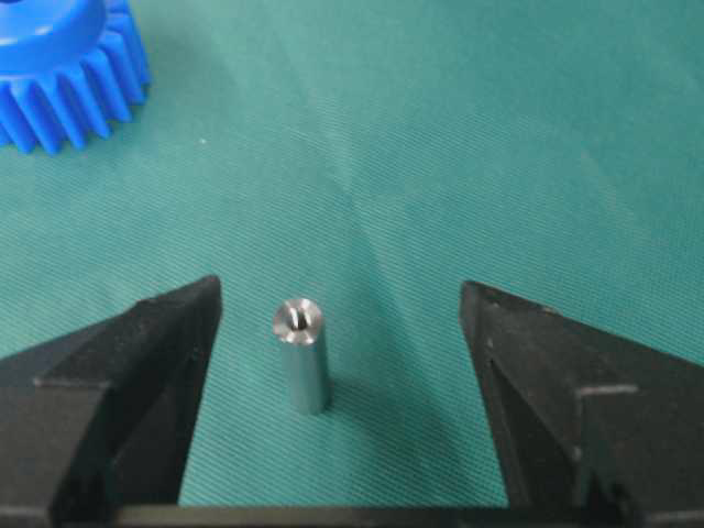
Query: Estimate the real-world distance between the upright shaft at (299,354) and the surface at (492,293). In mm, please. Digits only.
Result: 49
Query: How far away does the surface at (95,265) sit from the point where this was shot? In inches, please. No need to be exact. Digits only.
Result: 9
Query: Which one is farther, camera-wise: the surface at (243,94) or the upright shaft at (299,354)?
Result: surface at (243,94)
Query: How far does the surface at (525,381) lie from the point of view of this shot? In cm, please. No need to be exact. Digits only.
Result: 12
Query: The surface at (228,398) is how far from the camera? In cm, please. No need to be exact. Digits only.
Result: 20
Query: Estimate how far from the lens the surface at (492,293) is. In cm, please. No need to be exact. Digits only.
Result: 14
